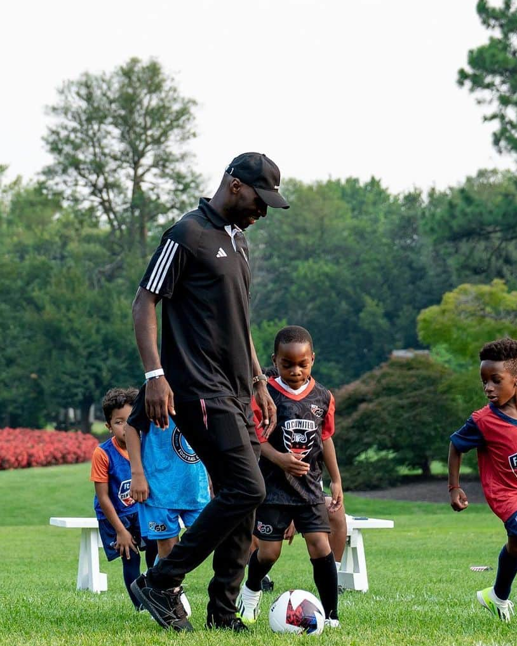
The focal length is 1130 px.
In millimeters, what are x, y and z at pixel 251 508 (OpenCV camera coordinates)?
(-34, 934, 5736)

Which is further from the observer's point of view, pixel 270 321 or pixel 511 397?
pixel 270 321

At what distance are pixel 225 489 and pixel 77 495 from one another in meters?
21.7

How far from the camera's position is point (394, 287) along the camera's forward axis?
225 ft

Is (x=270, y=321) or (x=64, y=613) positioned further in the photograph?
(x=270, y=321)

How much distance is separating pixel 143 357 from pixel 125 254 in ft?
179

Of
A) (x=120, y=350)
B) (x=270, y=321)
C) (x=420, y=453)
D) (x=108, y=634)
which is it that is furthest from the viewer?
(x=270, y=321)

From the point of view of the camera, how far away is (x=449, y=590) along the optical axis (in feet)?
29.8

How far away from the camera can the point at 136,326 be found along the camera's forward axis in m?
5.73

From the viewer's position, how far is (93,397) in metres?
54.5

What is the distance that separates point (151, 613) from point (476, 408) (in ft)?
74.9

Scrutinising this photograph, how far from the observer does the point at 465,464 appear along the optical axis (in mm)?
28918

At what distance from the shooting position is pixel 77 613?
691cm

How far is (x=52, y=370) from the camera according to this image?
173ft

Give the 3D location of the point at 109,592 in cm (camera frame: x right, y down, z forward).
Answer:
(-122, 221, 930)

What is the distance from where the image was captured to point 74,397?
53.0 meters

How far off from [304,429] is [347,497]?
21.4 m

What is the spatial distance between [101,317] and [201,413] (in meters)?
49.6

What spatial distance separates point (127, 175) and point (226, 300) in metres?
55.5

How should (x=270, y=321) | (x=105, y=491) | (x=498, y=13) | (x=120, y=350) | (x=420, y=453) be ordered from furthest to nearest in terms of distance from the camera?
(x=270, y=321), (x=120, y=350), (x=498, y=13), (x=420, y=453), (x=105, y=491)

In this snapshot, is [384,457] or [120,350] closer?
[384,457]

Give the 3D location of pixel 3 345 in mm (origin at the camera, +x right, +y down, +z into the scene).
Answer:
(-12426, 1085, 55009)

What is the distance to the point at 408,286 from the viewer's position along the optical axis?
67.3 meters
